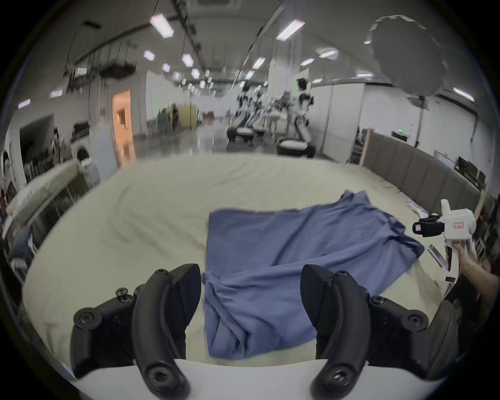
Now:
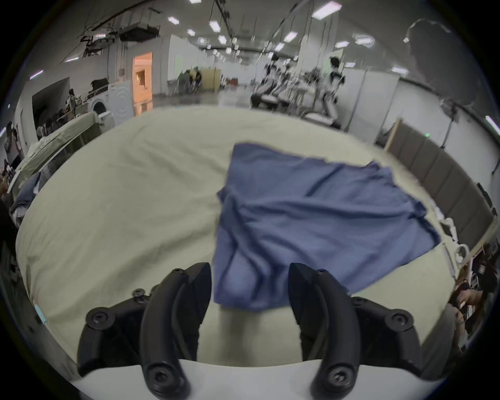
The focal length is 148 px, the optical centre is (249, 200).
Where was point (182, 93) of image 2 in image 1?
[162, 133]
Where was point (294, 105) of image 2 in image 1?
[269, 133]
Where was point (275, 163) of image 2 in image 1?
[247, 229]
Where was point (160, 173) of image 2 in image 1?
[149, 251]
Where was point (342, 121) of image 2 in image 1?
[316, 142]
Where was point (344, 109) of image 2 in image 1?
[317, 129]
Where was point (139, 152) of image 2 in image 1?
[126, 225]
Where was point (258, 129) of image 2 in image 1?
[232, 184]
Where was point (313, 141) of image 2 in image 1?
[286, 185]
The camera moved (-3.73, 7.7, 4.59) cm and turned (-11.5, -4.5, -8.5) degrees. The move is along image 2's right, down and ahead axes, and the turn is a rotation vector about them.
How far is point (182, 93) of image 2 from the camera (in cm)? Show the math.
In image 1: (162, 133)
Lens distortion: too large to triangulate
Depth by eye ~ 491.6 cm
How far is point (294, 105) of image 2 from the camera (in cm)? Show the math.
In image 1: (269, 133)
Lens distortion: too large to triangulate
Depth by eye ~ 393.5 cm
